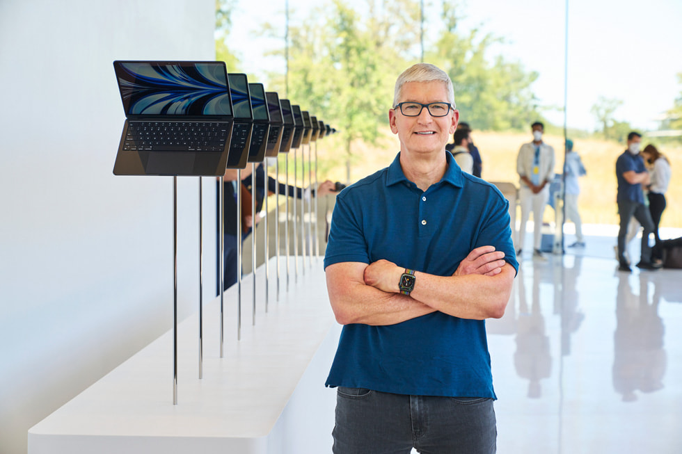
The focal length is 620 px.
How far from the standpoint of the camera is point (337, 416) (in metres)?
1.54

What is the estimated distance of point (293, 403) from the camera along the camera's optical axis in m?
1.86

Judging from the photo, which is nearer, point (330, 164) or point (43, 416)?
point (43, 416)

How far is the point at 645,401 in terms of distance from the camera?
11.1 feet

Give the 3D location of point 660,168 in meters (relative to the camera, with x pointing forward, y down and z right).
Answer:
(8.04, -0.76, 4.15)

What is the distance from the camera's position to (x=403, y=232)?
4.89ft

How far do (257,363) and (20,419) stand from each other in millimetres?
828

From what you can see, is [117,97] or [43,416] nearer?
[43,416]

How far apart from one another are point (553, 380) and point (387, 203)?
2.68 meters

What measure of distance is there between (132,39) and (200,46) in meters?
1.37

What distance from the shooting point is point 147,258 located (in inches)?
128

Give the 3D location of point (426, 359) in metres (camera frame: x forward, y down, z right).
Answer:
(1.44, 0.31, 0.20)

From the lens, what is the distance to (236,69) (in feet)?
29.2

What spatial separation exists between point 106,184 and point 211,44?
2.19m

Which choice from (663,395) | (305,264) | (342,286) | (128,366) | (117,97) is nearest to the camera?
(342,286)

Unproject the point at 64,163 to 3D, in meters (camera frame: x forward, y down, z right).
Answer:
(2.35, -0.24, -1.05)

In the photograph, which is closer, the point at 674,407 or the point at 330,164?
the point at 674,407

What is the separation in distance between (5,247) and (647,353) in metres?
4.03

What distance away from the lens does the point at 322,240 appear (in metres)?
8.22

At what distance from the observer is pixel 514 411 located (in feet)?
10.6

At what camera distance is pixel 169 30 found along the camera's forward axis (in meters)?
3.63

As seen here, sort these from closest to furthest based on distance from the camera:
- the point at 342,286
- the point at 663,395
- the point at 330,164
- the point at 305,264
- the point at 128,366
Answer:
the point at 342,286
the point at 128,366
the point at 663,395
the point at 305,264
the point at 330,164

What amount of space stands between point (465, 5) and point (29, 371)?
8744 mm
